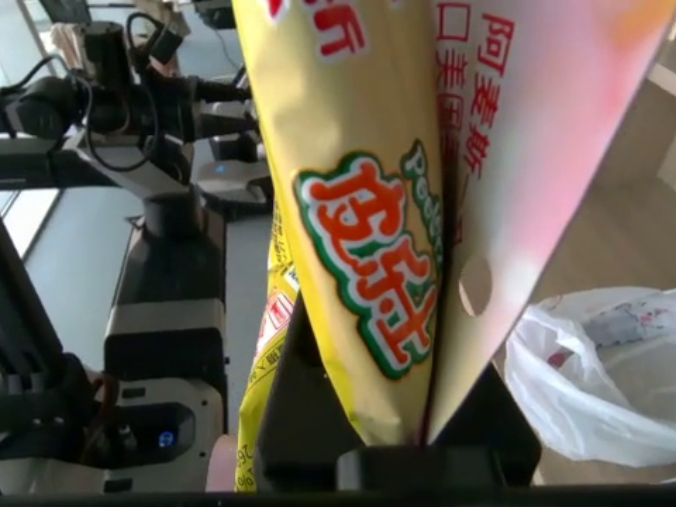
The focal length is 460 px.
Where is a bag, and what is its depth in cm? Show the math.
Pixel: (640, 364)
Endpoints: (633, 288), (659, 464)
Span in the image = sqrt((659 - 633)^2 + (464 - 288)^2) = 178 px
Actual span: about 22.4 cm
Distance from the camera = focal length * actual span / span in the image = 460 * 22.4 / 178 = 57.9 cm
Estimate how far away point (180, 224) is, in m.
0.704
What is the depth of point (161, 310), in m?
0.613
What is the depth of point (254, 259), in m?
1.792
